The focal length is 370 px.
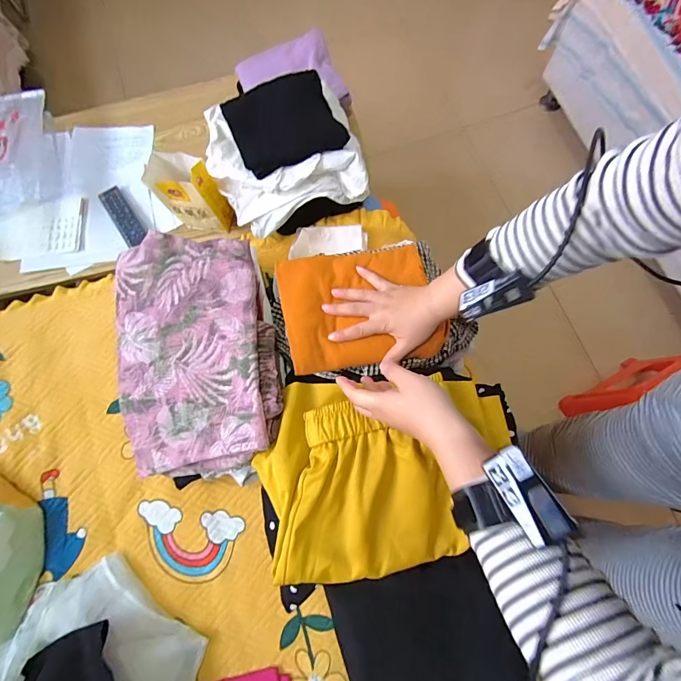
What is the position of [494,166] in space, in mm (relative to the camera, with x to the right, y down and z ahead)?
(645, -729, 1560)

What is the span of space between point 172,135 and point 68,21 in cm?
178.2

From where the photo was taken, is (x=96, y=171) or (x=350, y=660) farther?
(x=96, y=171)

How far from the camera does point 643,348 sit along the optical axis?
1162mm

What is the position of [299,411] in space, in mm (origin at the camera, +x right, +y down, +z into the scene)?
(-55, 96, 500)

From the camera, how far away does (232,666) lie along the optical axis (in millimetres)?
598

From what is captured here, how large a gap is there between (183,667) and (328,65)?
3.805 ft

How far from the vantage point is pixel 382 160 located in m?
1.491

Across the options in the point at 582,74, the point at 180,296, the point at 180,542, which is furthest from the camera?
the point at 582,74

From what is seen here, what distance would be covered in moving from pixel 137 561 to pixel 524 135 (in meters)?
1.803

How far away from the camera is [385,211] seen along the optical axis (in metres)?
0.808

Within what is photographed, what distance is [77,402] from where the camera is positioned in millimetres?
698

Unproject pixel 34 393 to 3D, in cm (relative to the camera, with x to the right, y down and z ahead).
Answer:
(-57.0, 9.9, 69.4)

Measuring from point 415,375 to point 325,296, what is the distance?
0.654ft

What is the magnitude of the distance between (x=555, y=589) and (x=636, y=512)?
718 mm

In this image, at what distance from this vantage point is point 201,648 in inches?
23.28

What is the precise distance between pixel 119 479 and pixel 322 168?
670 millimetres

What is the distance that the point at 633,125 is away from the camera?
105.2 cm

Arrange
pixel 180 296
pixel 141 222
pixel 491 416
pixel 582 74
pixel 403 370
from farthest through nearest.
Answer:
pixel 582 74 → pixel 141 222 → pixel 180 296 → pixel 491 416 → pixel 403 370

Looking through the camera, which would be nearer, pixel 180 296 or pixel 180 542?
pixel 180 296

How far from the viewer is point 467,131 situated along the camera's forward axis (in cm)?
142.6

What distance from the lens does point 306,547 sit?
1.425 feet

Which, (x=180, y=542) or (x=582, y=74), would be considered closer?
(x=180, y=542)
